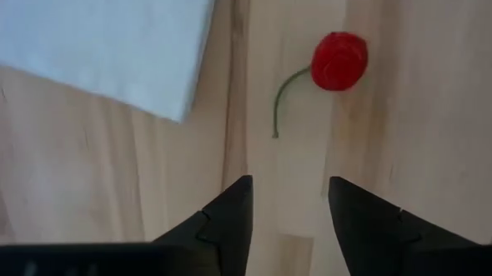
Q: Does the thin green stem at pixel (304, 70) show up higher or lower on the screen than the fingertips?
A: Higher
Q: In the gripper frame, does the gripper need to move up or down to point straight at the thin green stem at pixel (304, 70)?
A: Up
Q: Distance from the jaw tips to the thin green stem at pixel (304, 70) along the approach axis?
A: 3.4 cm
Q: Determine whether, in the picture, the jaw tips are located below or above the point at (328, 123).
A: Below
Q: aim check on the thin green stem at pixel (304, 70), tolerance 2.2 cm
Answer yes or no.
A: No
